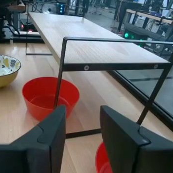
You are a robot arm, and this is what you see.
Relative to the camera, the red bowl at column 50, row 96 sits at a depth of 36.6 centimetres.
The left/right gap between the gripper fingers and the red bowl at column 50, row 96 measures 5.4 centimetres left.
